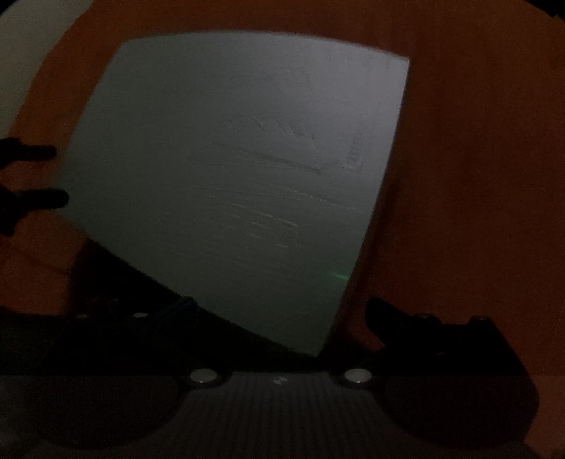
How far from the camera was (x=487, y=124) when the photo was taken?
303 millimetres

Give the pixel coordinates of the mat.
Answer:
[230,169]

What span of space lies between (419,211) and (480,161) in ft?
0.481

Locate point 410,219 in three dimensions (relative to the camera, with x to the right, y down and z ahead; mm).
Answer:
(154, -25, 300)

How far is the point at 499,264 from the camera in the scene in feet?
0.856

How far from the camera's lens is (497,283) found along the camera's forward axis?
0.849 ft

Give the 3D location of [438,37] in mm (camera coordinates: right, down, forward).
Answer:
(293, -390, 328)

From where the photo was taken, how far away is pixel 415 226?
0.972ft

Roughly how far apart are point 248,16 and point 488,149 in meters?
0.497

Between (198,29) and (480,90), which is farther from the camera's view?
(198,29)

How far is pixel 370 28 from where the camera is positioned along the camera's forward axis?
34.9 cm

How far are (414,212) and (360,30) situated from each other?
345mm

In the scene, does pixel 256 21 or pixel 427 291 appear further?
pixel 256 21

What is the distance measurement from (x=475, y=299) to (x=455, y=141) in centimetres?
22.7

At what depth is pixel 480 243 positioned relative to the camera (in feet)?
0.900

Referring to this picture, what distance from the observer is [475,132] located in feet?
1.008

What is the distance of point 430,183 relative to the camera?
1.005 ft
